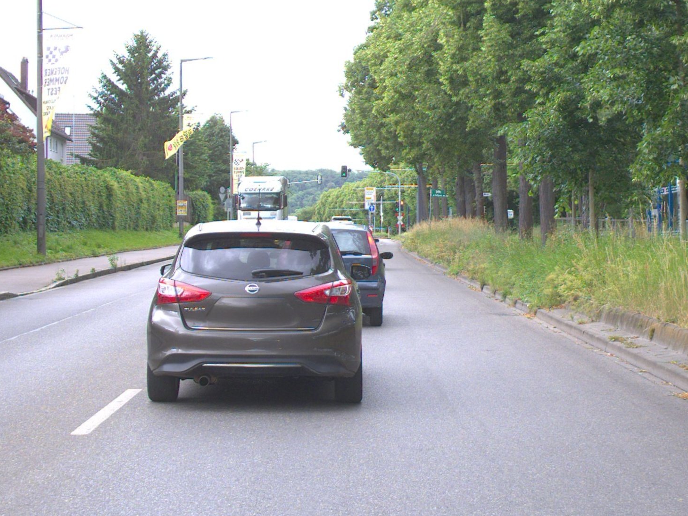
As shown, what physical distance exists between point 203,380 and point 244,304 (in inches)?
26.6

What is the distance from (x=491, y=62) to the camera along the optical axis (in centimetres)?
4000

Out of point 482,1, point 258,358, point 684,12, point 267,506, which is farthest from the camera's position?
point 482,1

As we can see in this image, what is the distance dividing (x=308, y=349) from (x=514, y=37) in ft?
90.9

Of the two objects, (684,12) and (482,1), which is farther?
(482,1)

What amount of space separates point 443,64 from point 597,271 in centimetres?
2677

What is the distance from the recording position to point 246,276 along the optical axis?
12709mm

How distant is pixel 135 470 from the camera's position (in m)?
10.0

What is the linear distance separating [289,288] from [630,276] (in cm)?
1067

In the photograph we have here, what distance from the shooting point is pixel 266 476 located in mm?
9808

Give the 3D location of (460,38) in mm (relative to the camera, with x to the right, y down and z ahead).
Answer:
(3139, -5901, 43690)

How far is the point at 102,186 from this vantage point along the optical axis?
240 ft

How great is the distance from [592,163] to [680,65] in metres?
7.73

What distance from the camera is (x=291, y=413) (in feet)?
42.5

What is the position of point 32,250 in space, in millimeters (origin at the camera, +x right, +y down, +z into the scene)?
(-9601, -241, 49919)

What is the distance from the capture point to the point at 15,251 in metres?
48.3

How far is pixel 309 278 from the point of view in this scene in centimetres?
1265

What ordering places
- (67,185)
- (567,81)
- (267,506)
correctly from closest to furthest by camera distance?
(267,506), (567,81), (67,185)

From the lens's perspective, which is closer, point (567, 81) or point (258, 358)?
point (258, 358)

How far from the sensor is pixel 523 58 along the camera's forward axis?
39465 mm

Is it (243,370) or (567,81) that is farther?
(567,81)

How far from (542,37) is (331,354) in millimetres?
29811

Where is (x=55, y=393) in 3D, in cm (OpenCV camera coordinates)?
(-256, 119, 1435)
